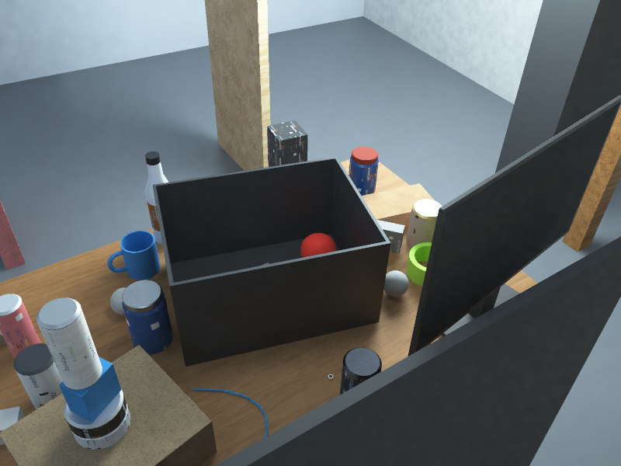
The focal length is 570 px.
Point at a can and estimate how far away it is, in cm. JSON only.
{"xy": [70, 342], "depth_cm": 72.2}
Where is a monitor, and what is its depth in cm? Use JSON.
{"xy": [506, 226], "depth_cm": 98.8}
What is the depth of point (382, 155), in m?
2.956
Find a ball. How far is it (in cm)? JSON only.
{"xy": [396, 283], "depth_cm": 121.0}
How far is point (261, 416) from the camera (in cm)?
101.9
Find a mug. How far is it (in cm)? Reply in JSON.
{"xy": [140, 260], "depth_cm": 123.4}
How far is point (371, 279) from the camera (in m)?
1.097
